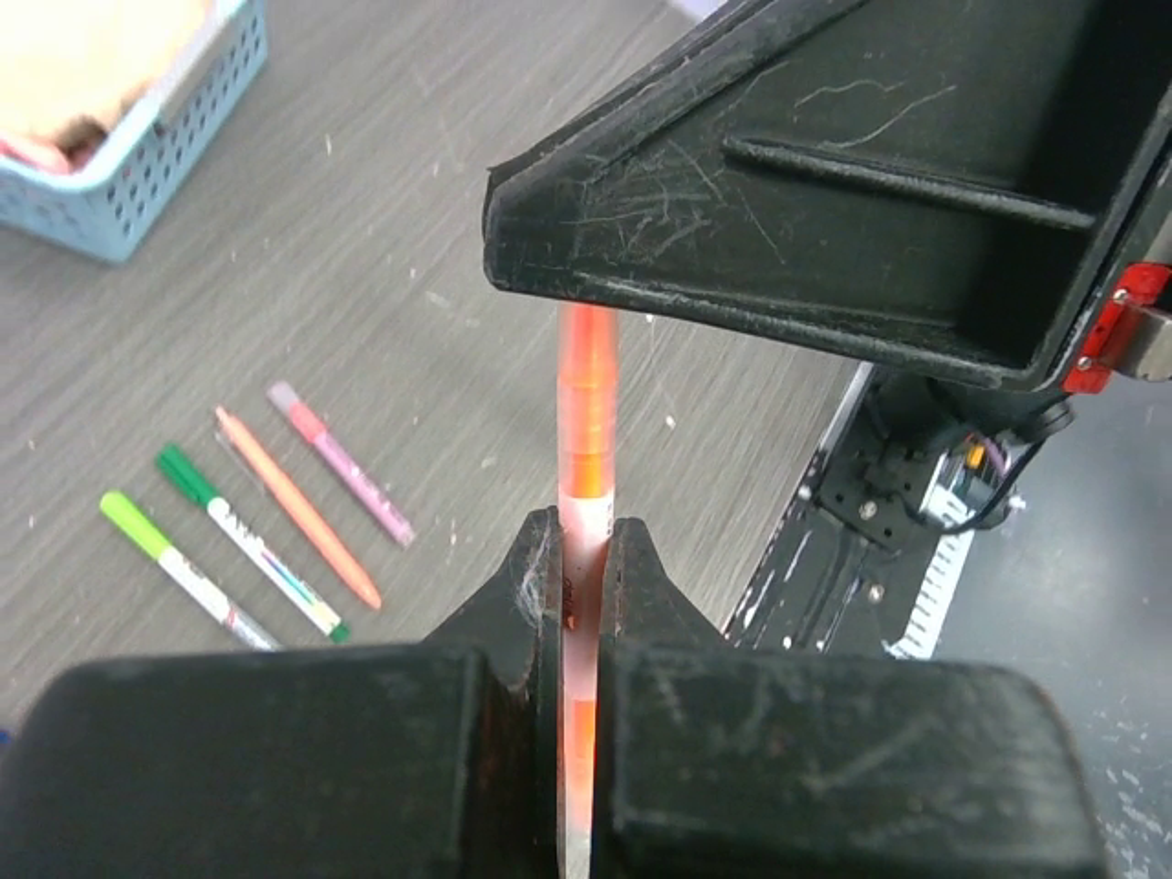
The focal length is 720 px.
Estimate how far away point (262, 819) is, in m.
0.030
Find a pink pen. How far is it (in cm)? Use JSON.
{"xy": [312, 429], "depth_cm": 40.4}
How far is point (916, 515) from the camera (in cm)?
48.9
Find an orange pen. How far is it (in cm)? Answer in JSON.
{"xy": [279, 484], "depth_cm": 38.9}
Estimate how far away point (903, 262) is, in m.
0.092
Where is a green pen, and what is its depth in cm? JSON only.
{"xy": [173, 462], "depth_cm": 37.8}
